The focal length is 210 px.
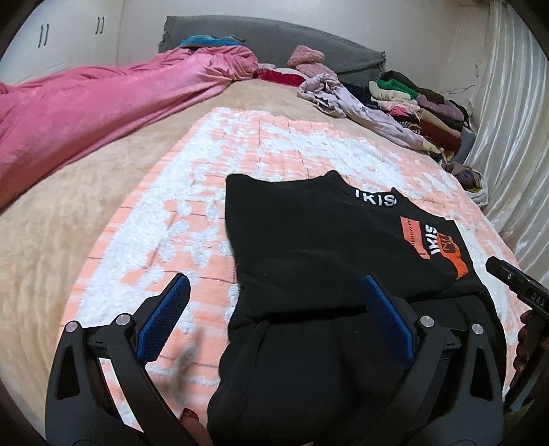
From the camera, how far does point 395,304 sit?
0.077 meters

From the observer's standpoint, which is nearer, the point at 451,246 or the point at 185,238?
the point at 185,238

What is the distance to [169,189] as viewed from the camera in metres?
0.243

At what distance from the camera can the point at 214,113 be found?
515 mm

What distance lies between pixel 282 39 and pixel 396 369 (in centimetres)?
212.4

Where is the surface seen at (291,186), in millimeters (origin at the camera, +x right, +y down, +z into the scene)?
(21, -41, 260)

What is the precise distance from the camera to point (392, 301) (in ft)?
0.264

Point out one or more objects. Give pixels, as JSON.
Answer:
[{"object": "beige plush bedspread", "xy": [51, 223]}]

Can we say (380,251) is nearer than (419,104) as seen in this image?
Yes

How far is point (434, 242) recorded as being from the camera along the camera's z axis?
0.823 ft

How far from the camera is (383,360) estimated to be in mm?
128

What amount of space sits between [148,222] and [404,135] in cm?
96.5

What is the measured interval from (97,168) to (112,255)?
20.8cm

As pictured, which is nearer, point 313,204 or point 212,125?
point 313,204

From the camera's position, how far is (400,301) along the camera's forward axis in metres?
0.079

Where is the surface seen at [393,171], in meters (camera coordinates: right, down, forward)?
(0.298, -0.120, 0.460)

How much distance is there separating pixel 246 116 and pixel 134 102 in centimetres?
30.1

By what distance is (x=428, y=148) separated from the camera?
1.371m
